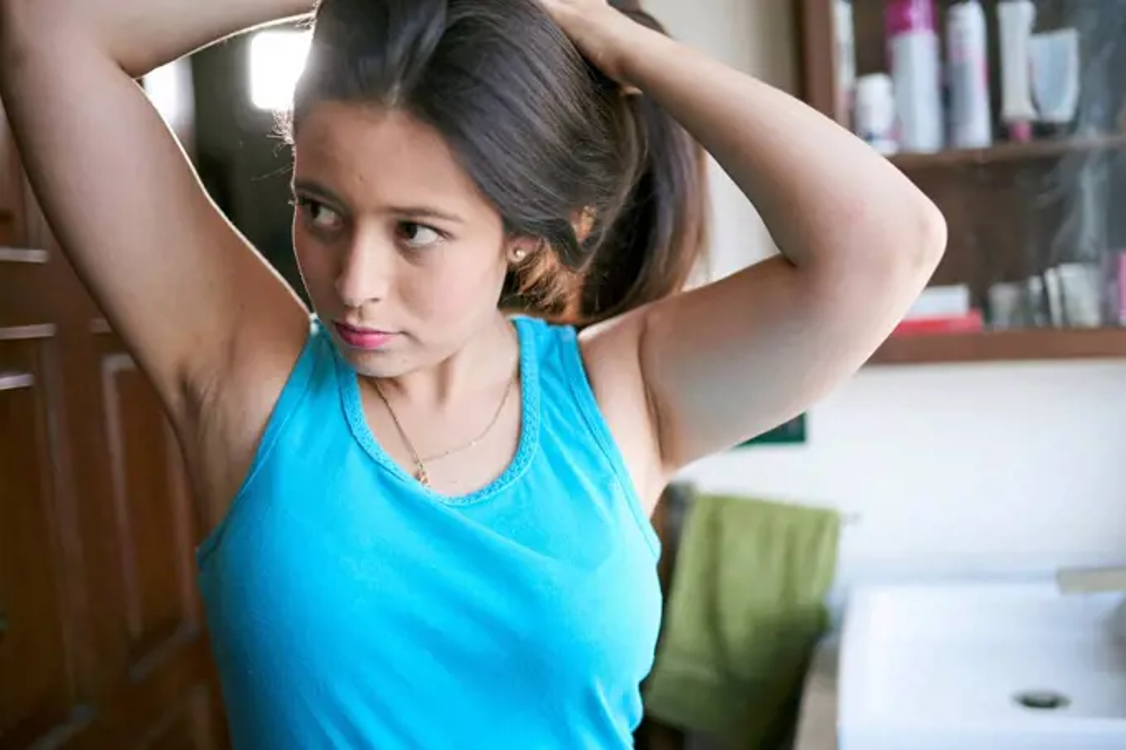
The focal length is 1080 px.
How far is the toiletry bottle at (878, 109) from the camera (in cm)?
144.3
